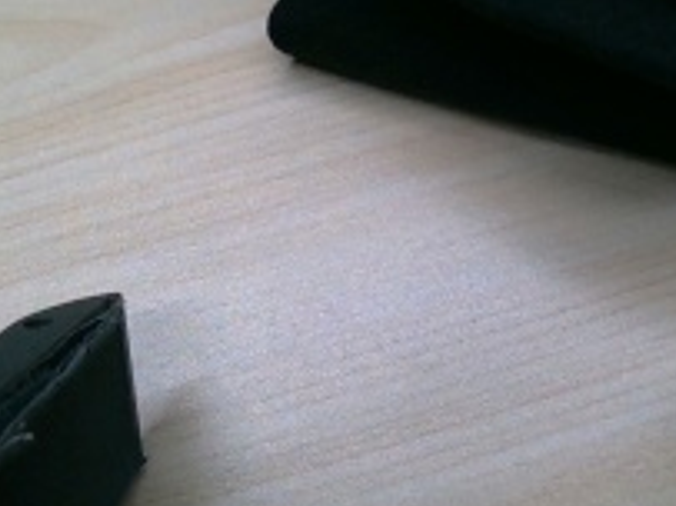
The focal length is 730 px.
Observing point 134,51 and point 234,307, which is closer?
point 234,307

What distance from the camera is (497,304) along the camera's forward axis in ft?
0.35

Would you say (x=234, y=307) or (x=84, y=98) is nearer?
(x=234, y=307)

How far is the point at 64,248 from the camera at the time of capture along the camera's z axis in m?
0.12

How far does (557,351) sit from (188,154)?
6.8cm

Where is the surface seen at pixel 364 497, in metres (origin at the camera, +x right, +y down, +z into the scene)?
(0.004, 0.032, 0.094)

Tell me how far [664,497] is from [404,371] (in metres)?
0.04

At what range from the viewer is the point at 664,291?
0.340 feet

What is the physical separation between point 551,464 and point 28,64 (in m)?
0.11

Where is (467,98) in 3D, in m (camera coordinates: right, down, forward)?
(0.022, -0.026, 0.121)

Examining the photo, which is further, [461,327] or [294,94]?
[294,94]

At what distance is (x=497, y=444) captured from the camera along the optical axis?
0.314 ft

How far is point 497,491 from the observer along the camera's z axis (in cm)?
9.3

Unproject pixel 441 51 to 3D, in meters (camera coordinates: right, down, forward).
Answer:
(0.017, -0.033, 0.120)

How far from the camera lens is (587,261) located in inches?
4.22

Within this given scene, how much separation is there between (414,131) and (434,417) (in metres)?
0.05

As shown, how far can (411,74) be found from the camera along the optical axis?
122 mm

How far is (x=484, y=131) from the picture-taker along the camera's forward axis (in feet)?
0.40

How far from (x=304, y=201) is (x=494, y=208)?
30mm

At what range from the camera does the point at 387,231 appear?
11.4 cm

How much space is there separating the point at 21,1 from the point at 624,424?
0.432ft
